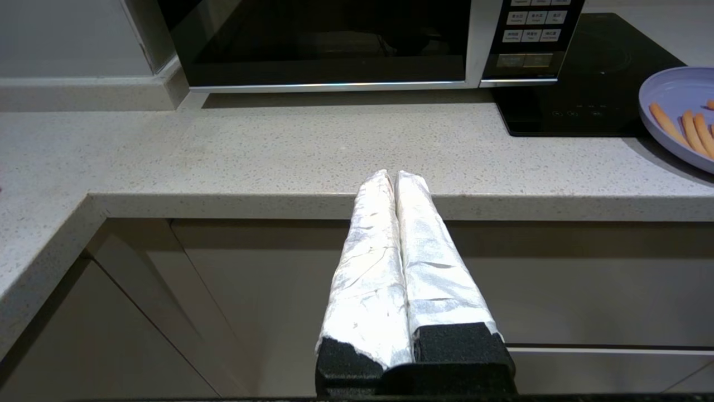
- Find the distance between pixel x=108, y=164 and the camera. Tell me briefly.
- Pixel x=108, y=164 sits 43 cm from the camera.
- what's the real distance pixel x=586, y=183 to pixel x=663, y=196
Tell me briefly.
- Between pixel x=586, y=183 and pixel x=663, y=196, the distance is 7 cm.
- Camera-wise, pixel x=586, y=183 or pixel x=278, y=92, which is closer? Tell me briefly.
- Of pixel x=586, y=183 and pixel x=278, y=92, the one in front from the camera's view is pixel x=586, y=183.
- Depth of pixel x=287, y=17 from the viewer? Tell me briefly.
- Pixel x=287, y=17 appears at a camera distance of 42 cm.
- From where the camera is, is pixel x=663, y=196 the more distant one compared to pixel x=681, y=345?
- Nope.
